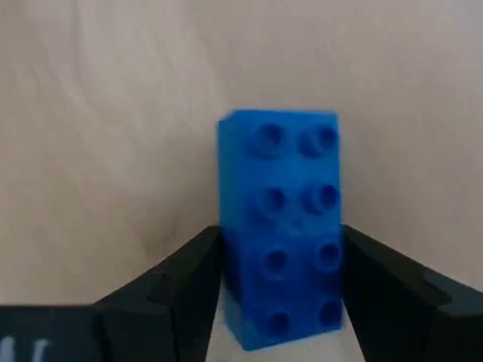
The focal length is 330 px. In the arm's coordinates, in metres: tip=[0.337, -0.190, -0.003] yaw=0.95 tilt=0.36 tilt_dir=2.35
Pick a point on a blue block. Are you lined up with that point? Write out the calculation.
Blue block: pixel (280, 221)
Spot straight below the gripper: (275, 238)
Error right in the picture ≈ -0.003 m
Error up in the picture ≈ 0.009 m
Picture right, in the arm's axes = (cos(yaw), sin(yaw)) = (cos(0.95), sin(0.95)) = (0.582, 0.813)
Picture up, in the arm's axes = (-sin(yaw), cos(yaw)) = (-0.813, 0.582)
Move = error right · picture right + error up · picture up = -0.003 · (0.582, 0.813) + 0.009 · (-0.813, 0.582) = (-0.009, 0.003) m
New position = tip + move = (0.337, -0.190) + (-0.009, 0.003) = (0.328, -0.187) m
Length of the move = √((-0.009)² + 0.003²) = 0.009 m
Lined up (within 0.02 m)? 0.009 < 0.02, so yes
